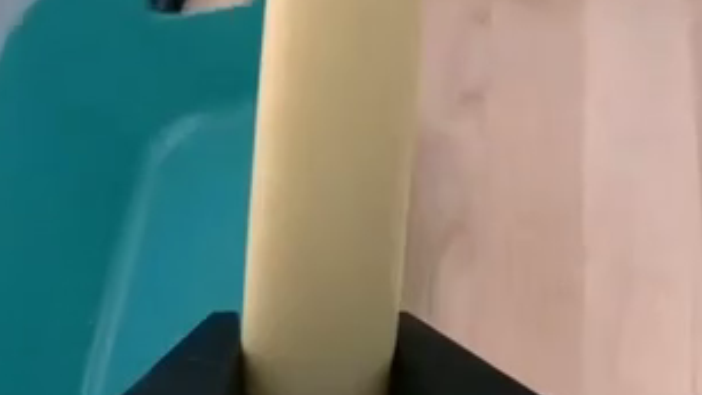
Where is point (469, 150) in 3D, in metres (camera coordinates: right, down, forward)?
(0.058, -0.023, 0.389)

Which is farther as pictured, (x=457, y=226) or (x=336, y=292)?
(x=457, y=226)

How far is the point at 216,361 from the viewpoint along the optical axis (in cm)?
8.5

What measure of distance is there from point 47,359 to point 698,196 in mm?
318

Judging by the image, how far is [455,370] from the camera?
3.40 inches

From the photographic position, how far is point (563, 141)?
37.3cm

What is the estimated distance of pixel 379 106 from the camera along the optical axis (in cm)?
8.8

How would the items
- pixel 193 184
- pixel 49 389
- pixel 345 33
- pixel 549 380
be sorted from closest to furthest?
pixel 345 33, pixel 549 380, pixel 49 389, pixel 193 184

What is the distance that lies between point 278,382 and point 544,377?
0.851ft

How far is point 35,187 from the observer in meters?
0.373

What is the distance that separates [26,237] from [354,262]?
0.322 meters

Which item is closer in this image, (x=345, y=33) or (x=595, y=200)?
(x=345, y=33)

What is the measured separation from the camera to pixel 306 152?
88 millimetres

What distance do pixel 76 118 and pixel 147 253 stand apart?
89 millimetres

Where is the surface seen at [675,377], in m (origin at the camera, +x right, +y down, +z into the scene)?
(0.127, 0.072, 0.311)

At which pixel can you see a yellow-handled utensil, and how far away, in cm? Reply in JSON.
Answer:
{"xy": [331, 150], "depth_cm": 8.8}

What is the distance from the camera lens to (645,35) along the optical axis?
38.2cm

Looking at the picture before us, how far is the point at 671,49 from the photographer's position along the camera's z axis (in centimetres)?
37.4
